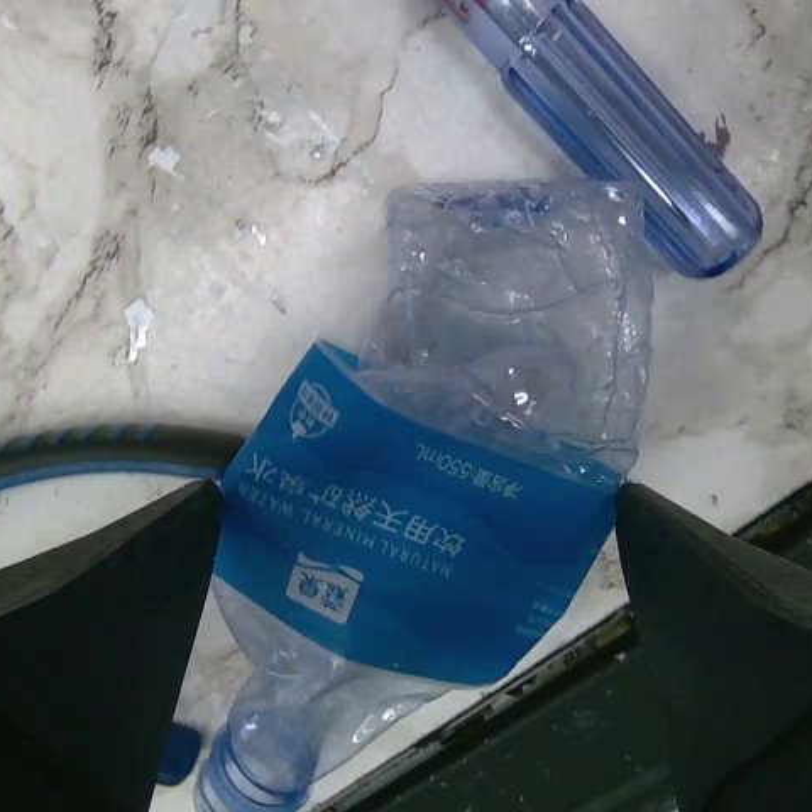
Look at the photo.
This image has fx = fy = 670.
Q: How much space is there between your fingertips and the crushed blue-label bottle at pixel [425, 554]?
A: 0.6 in
